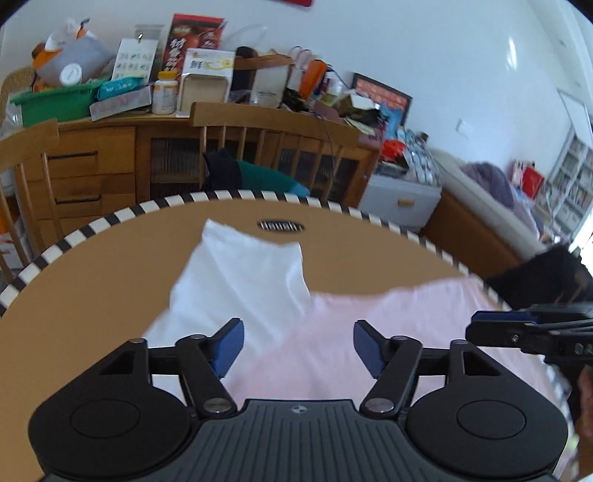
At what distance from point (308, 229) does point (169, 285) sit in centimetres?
25.0

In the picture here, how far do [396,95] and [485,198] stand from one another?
691 millimetres

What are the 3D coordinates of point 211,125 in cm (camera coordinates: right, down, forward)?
(-21.2, -32.2, 58.9)

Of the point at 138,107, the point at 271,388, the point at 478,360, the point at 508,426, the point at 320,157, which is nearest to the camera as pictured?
the point at 508,426

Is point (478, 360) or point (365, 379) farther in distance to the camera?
point (365, 379)

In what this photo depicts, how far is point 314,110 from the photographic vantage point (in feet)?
2.840

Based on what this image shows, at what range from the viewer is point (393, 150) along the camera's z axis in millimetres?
1008

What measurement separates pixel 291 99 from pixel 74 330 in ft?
2.689

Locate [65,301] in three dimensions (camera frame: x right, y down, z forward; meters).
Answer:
(-0.260, 0.048, 0.223)

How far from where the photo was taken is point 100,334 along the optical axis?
0.215 metres

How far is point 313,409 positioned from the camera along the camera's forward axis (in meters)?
0.060

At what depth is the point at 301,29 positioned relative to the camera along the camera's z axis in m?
0.821

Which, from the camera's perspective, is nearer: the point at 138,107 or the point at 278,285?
the point at 278,285

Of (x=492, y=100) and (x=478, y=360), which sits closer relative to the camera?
(x=478, y=360)

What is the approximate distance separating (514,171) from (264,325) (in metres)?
2.902

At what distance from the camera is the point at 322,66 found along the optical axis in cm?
81.1

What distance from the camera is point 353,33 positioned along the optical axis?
0.895 metres

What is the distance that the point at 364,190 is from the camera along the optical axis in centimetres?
101.4

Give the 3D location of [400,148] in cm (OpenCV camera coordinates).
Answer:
(41.1, -45.2, 101.3)

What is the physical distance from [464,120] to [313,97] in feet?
4.116

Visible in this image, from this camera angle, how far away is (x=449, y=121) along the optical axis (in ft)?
4.641

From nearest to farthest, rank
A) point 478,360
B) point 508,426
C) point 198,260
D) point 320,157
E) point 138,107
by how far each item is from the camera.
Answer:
point 508,426 < point 478,360 < point 198,260 < point 138,107 < point 320,157

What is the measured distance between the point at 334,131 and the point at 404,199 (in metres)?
0.616
